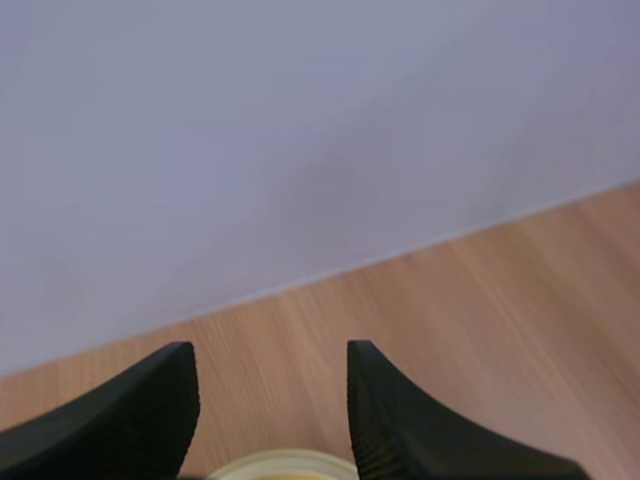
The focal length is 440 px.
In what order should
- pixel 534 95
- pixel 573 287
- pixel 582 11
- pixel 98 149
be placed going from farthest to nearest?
1. pixel 573 287
2. pixel 534 95
3. pixel 582 11
4. pixel 98 149

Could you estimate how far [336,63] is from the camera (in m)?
0.23

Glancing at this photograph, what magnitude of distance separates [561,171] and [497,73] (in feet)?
0.62

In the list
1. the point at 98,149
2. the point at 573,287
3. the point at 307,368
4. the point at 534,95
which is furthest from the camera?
the point at 573,287

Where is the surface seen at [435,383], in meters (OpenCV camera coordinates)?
(0.095, 0.119, 0.356)

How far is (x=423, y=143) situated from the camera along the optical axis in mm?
311

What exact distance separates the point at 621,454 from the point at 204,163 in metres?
0.37

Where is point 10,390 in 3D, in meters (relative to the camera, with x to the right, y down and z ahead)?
(-0.254, 0.123, 0.350)

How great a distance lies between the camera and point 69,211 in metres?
0.24

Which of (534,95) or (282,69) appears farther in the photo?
(534,95)

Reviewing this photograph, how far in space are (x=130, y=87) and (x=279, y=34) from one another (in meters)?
0.07

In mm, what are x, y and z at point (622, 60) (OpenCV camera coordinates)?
(223, -132, 320)

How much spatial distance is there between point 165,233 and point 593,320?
37.5 centimetres

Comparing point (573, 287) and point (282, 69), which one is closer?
point (282, 69)

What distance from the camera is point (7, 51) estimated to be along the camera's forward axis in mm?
170

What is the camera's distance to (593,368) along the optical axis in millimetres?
364

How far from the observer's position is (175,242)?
30.0cm

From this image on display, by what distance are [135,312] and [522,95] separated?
337 mm

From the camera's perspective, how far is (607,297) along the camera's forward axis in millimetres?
406

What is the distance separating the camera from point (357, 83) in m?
0.25

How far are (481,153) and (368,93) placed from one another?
139mm

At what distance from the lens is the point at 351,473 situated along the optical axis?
0.831ft
